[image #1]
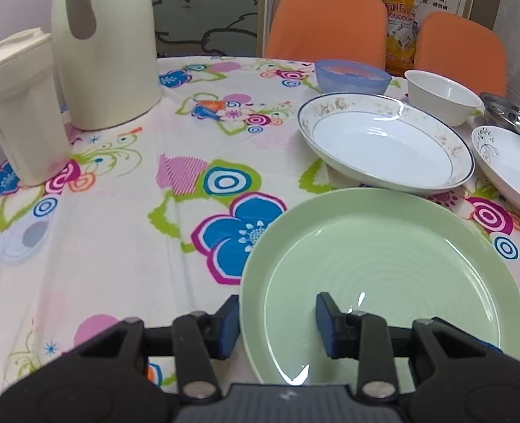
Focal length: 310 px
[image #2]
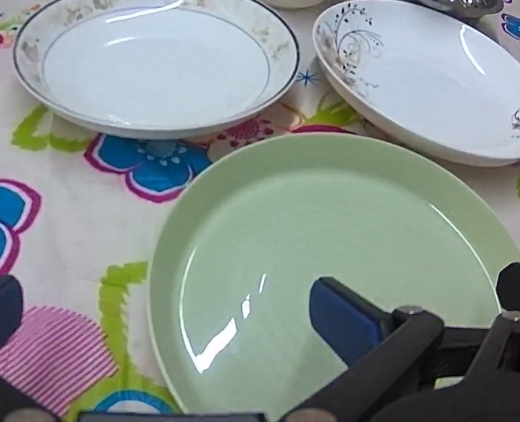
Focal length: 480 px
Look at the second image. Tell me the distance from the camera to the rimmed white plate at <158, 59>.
Approx. 11.9 inches.
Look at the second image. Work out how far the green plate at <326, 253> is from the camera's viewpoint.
Approx. 8.9 inches.
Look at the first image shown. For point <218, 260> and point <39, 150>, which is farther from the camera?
Point <39, 150>.
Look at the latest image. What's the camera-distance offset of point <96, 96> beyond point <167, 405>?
Approx. 3.8 inches.
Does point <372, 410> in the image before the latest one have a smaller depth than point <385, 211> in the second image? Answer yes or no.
Yes.
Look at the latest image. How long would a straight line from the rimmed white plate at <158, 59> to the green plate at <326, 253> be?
Approx. 6.8 inches.
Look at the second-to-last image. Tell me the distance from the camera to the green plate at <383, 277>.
Approx. 6.8 inches.
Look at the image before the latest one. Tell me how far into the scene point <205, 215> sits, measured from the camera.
Approx. 8.8 inches.
